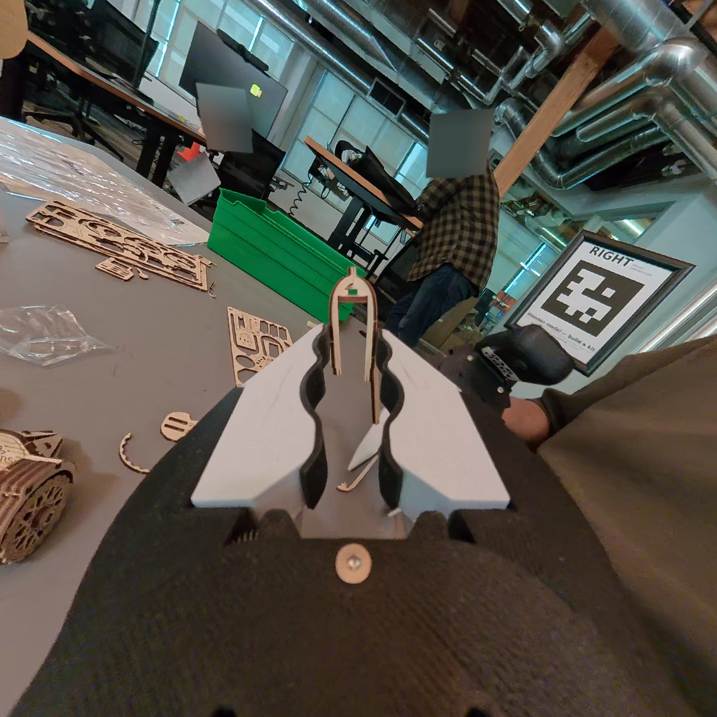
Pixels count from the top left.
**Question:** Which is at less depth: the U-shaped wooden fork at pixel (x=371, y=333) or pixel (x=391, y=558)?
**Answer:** Pixel (x=391, y=558).

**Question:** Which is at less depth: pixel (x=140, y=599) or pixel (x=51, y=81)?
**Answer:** Pixel (x=140, y=599).

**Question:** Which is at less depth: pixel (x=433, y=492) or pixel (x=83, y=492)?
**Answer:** Pixel (x=433, y=492).

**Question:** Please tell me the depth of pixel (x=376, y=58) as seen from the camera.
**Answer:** 416.5 centimeters.

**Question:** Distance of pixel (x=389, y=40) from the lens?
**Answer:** 392.4 centimeters.

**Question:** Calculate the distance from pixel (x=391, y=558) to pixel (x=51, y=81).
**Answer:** 550.4 centimeters.

